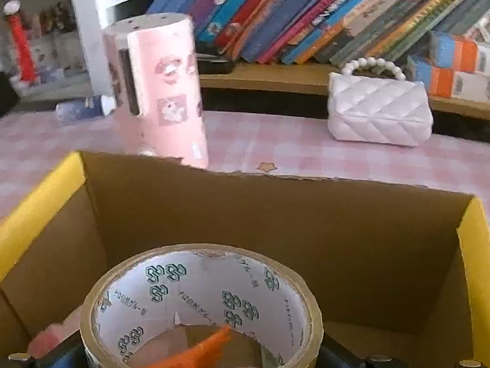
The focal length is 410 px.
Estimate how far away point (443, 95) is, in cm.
45.0
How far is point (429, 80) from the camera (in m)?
0.449
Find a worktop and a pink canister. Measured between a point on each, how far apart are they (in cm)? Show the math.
Worktop: at (323, 154), depth ≈ 43.7 cm
Pink canister: at (161, 88), depth ≈ 34.5 cm
Offset in the image plane ≈ 17.6 cm
Depth offset = 43.7 - 34.5 = 9.2 cm
Total distance = √(offset in the image plane² + depth offset²) = √(17.6² + 9.2²) = 19.9 cm
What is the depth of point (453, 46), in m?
0.410
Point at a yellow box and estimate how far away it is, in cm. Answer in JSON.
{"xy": [483, 270], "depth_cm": 14.9}
